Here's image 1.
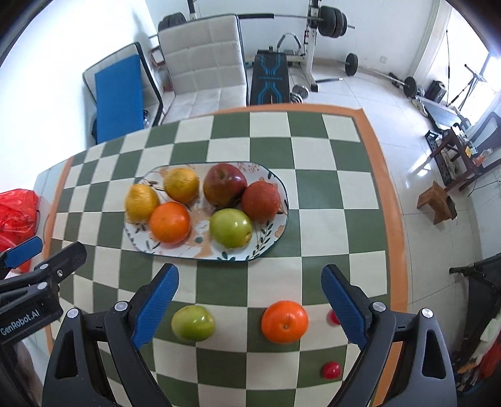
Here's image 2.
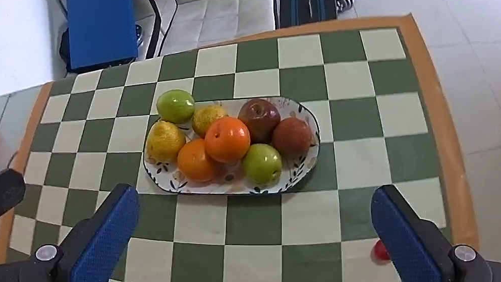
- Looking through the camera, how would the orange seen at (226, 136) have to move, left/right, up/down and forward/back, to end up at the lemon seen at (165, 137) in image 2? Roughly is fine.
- 4 in to the left, 0 in down, 2 in forward
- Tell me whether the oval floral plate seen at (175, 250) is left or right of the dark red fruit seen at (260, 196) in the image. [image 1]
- left
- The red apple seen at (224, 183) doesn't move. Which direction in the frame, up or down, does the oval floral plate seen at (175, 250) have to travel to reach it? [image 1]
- up
